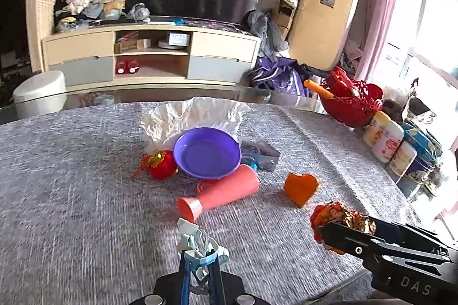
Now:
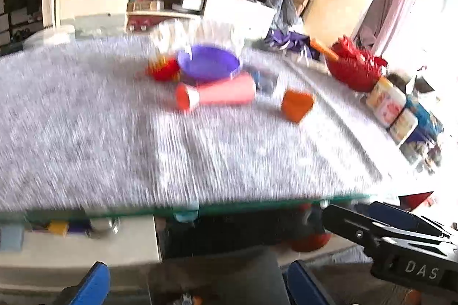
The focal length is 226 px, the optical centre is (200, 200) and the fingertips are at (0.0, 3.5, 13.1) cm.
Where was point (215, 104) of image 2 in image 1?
[218, 206]
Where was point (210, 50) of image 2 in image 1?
[207, 136]
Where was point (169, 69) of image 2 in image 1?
[166, 168]
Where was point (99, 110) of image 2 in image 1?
[102, 230]
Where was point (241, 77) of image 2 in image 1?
[242, 167]
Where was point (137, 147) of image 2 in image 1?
[148, 278]
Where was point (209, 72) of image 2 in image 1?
[209, 171]
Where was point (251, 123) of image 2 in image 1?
[255, 221]
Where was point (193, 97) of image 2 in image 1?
[196, 210]
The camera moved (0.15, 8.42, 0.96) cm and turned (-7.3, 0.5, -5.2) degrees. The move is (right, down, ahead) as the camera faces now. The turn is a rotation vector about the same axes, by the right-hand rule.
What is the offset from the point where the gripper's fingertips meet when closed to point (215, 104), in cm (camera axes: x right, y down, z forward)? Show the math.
Match in image 1: (218, 206)
Lens distortion: too large to triangulate
Estimated depth ≈ 24.4 cm
Right of the camera ≈ 1.7 cm
Down from the camera ≈ -11.2 cm
Offset = (right, down, depth) - fingertips = (1.7, -11.2, 24.4) - (0.0, 3.5, 13.1) = (1.7, -14.7, 11.3) cm
If I closed now, would that point be between the fingertips? no
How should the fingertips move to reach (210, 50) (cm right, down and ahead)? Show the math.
Match in image 1: (207, 136)
Lens distortion: too large to triangulate
Estimated depth ≈ 24.9 cm
Right of the camera ≈ 1.3 cm
Down from the camera ≈ -19.7 cm
Offset = (right, down, depth) - fingertips = (1.3, -19.7, 24.9) - (0.0, 3.5, 13.1) = (1.3, -23.2, 11.8) cm
If I closed now, would that point be between the fingertips? no
